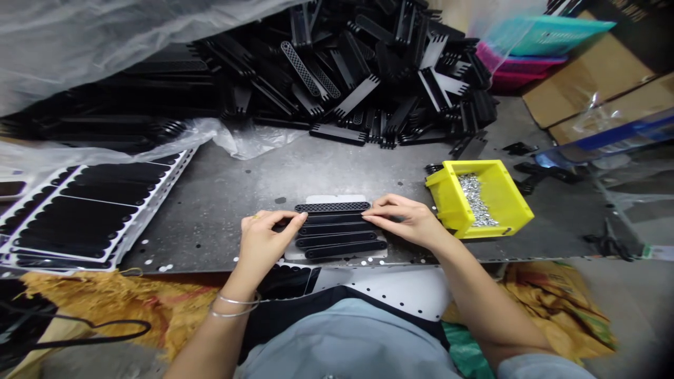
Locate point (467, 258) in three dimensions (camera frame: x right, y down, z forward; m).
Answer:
(0.198, 0.128, 0.241)

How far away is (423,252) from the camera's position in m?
0.309

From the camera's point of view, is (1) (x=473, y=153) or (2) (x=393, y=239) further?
(1) (x=473, y=153)

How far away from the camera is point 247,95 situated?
35.4 cm

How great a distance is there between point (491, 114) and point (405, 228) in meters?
0.409

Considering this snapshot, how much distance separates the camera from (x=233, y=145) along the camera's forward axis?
1.162ft

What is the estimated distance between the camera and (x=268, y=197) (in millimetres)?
331

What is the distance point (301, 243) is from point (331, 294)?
0.207 meters

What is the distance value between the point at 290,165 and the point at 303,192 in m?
0.088

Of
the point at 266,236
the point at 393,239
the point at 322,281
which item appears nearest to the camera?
the point at 266,236

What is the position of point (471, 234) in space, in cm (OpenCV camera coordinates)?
(24.6, 10.1, 29.1)

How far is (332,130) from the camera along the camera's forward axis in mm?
384

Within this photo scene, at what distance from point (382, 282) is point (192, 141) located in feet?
1.670

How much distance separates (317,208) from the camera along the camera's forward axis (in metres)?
0.294

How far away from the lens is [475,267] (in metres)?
0.237

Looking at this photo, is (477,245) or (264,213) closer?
(264,213)

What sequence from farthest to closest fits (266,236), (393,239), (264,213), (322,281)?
(322,281)
(393,239)
(264,213)
(266,236)

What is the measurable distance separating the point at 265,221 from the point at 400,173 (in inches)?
12.08

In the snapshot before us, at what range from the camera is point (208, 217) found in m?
0.307

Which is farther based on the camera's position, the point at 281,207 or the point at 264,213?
the point at 281,207

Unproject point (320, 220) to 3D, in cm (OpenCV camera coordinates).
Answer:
(-1.7, 6.8, 28.7)

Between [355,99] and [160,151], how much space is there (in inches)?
15.31

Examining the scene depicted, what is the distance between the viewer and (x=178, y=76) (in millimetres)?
346
